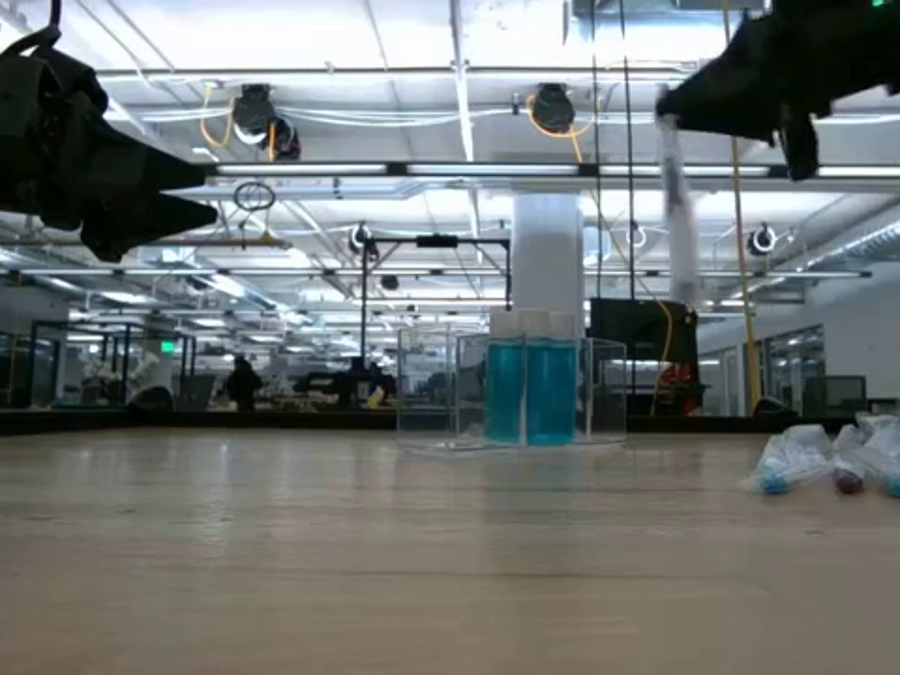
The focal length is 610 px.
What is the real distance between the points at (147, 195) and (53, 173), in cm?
7.2
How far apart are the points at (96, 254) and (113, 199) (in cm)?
4.5
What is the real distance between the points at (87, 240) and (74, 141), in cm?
12.3
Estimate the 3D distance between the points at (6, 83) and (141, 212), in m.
0.132
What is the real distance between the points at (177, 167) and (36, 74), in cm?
8.4
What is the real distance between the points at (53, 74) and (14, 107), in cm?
3.4
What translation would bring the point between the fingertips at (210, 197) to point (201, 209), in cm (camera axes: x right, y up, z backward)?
-1.8, -0.3, -2.4
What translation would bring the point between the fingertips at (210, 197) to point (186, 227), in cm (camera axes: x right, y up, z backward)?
-2.7, -1.7, -2.0
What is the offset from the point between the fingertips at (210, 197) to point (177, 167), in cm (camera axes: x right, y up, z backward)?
-0.5, 1.1, 3.8
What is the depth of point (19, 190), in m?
0.376
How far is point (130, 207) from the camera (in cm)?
44.7
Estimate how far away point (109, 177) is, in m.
0.370
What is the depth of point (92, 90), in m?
0.427
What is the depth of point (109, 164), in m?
0.376
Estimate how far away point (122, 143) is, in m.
0.378
